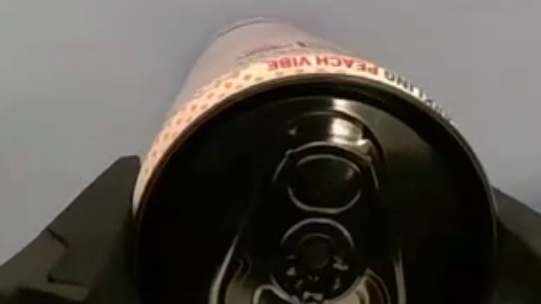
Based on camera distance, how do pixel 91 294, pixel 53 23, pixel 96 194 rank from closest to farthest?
pixel 91 294 < pixel 96 194 < pixel 53 23

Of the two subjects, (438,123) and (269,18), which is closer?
(438,123)

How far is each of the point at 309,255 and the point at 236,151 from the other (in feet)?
0.061

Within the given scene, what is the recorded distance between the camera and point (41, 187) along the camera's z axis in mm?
229

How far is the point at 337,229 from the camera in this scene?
8.3 centimetres

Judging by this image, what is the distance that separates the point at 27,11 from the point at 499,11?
0.612 feet

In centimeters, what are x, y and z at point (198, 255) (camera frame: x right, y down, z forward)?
(-1.1, 1.5, 8.3)

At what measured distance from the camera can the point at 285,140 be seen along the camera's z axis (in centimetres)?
8.0

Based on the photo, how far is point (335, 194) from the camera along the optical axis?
82 millimetres

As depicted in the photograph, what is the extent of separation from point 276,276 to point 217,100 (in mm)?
27

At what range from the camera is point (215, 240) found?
8.3 cm

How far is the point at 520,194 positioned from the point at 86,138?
0.184 meters

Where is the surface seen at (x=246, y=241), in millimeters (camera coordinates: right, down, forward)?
(-3, 13, 83)

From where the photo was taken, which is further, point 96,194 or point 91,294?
point 96,194

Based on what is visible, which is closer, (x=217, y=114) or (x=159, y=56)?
(x=217, y=114)

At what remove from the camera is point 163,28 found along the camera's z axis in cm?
21.6

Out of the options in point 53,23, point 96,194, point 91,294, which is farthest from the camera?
point 53,23

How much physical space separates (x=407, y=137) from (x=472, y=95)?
16.6 cm

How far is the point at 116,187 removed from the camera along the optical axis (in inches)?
3.61

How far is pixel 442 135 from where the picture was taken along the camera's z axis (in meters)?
0.082

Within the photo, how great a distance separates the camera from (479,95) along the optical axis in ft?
0.768

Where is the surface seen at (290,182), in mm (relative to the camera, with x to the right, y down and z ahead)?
(3, 4, 81)
